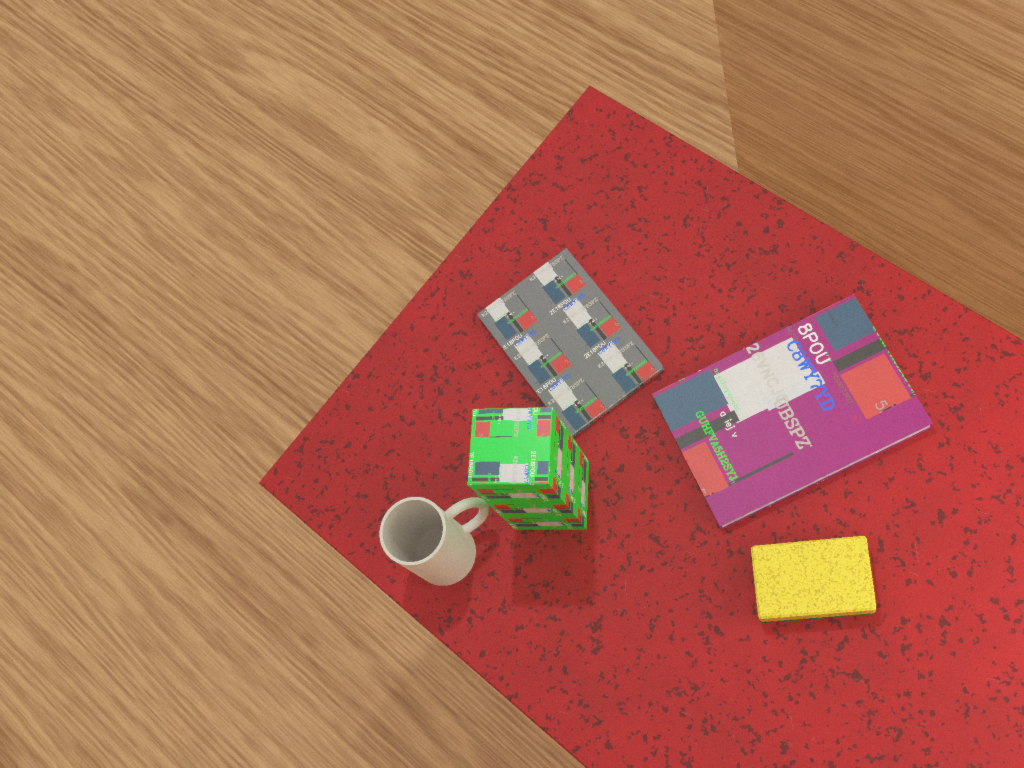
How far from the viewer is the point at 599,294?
1.32m

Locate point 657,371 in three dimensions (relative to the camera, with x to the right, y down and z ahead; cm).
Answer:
(15.1, -1.3, 128.7)

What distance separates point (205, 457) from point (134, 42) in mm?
931

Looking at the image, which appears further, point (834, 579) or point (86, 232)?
point (86, 232)

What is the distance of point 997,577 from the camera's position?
1.14 metres

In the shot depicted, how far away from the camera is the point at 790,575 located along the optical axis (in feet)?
3.81

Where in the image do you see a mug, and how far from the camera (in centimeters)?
(422, 535), 128.7 centimeters

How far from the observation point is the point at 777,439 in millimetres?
1220

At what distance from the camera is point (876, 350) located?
1.23 meters

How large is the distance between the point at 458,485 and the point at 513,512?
0.12 meters

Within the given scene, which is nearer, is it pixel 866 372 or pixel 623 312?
pixel 866 372

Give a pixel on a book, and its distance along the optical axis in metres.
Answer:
[790, 411], 1.226 metres

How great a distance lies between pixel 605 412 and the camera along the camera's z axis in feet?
4.22

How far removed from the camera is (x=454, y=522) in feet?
4.00

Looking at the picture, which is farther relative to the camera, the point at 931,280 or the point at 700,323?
the point at 931,280

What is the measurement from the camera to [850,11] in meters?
1.38

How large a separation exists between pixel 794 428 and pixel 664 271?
226mm

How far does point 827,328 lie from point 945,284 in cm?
64.5

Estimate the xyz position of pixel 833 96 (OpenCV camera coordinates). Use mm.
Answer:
(405, -362, 1563)
